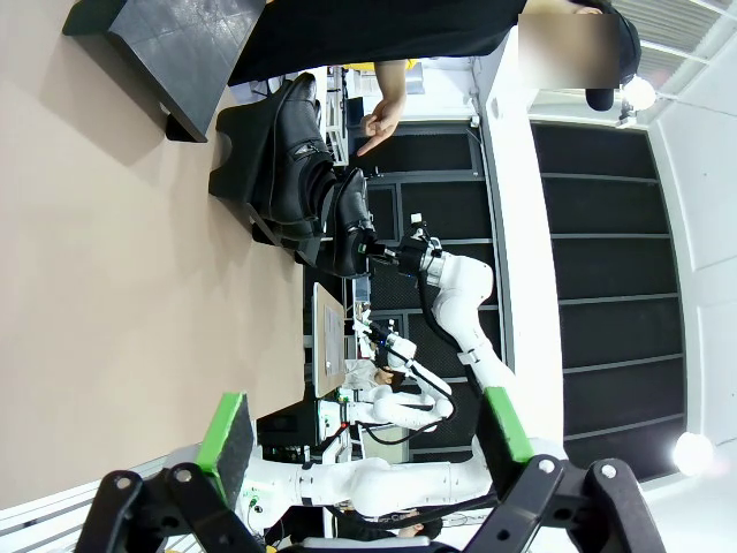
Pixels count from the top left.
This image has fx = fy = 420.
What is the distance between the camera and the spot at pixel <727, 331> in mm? 3025 mm
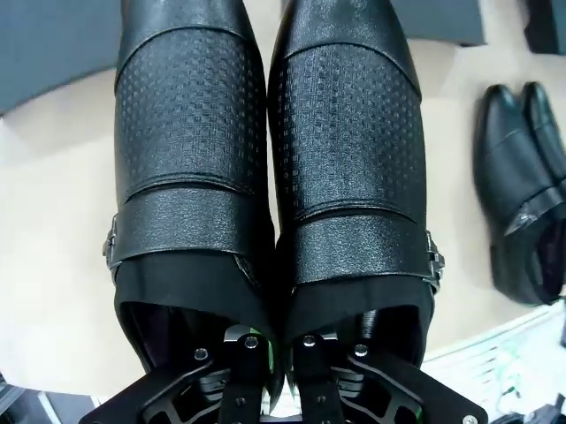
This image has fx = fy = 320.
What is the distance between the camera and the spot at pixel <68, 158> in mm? 299 mm
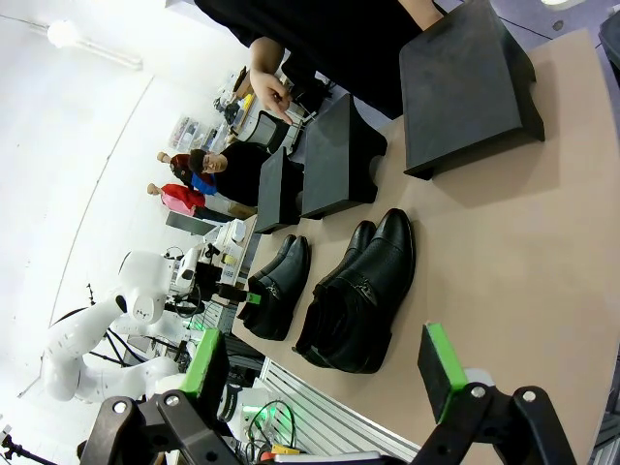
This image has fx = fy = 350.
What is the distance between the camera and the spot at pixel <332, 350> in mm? 481 mm
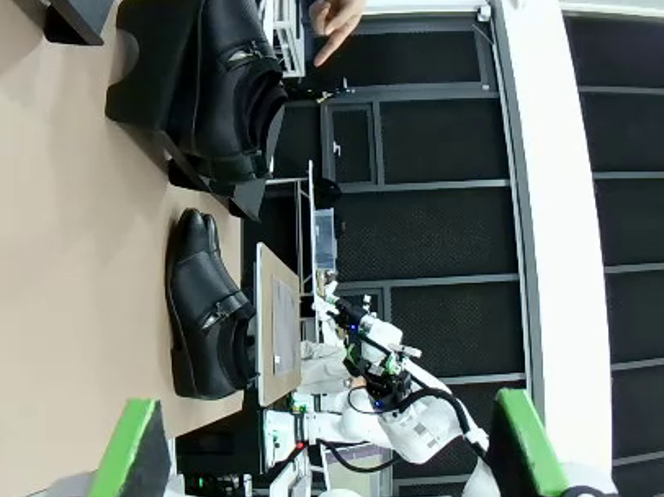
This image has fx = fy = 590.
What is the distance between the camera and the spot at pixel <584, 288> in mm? 4098 mm
